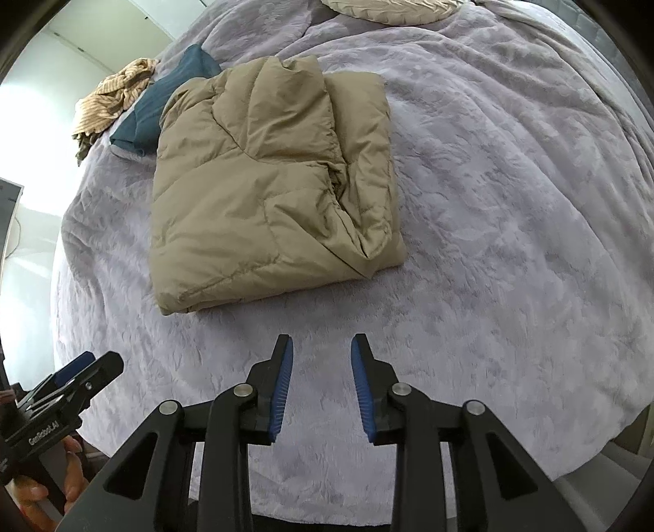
- Find the depth of pixel (184, 113). Measure in centimetres.
= 23.1
- Give me the range from the camera to pixel (313, 405). Measure in centimetres.
= 23.1
- Quick one: depth of pixel (204, 187)? Measure in centimetres.
= 20.2
- depth of pixel (296, 448)
Measure in centimetres.
= 22.2
